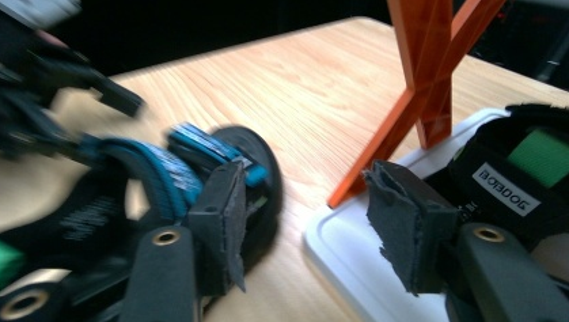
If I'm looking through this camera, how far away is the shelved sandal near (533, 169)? 12.1 centimeters.
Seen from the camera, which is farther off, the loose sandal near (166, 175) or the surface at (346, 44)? The surface at (346, 44).
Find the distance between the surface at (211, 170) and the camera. 16.4 centimeters.
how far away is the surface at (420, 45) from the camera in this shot 15.0 centimeters.
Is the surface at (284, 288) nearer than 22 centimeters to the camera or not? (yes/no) Yes.
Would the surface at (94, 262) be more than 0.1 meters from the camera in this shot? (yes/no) Yes.
